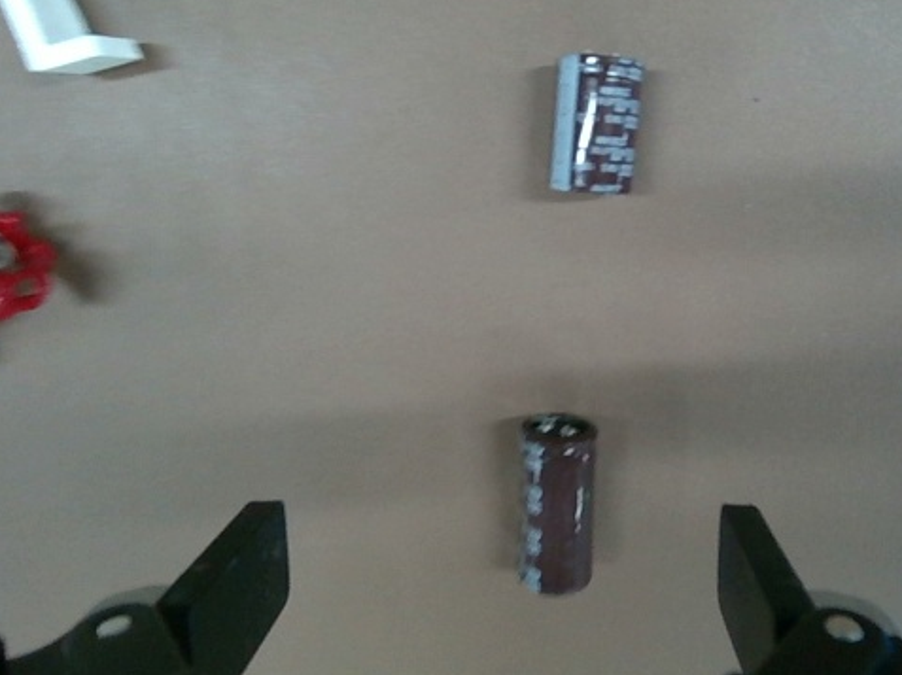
1. If columns are counted from the image's left edge, is the white curved clamp located at (44, 17)'s column number minus the brown electrolytic capacitor located at (556, 439)'s negative or positive?
negative
2. If this image were projected onto a thin screen and watched from behind the screen, would the brown electrolytic capacitor located at (556, 439) appear to the right or left of the white curved clamp located at (44, 17)?
left
3. If a banner gradually covered the image from the top down, which of the brown electrolytic capacitor located at (556, 439) or the white curved clamp located at (44, 17) would be hidden first?
the white curved clamp
